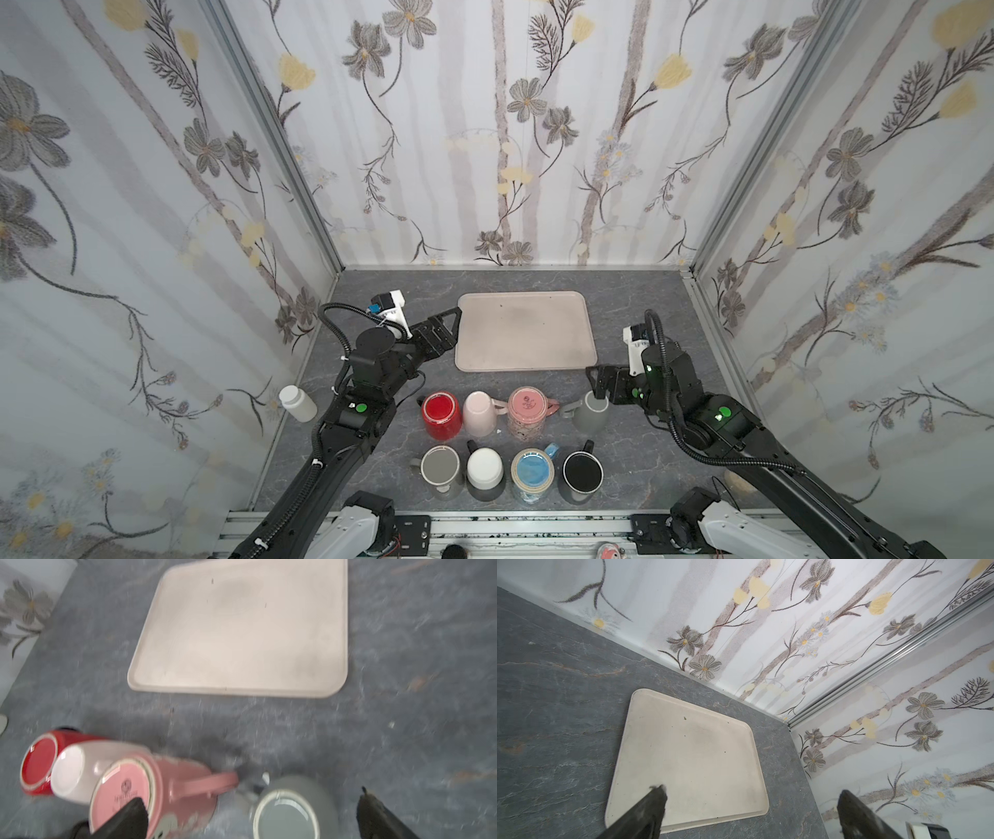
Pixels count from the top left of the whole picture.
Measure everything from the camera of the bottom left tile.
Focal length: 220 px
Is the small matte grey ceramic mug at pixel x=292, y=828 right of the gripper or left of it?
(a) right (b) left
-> (a) right
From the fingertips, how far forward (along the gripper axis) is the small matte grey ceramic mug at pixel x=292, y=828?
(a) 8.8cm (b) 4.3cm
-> (b) 4.3cm
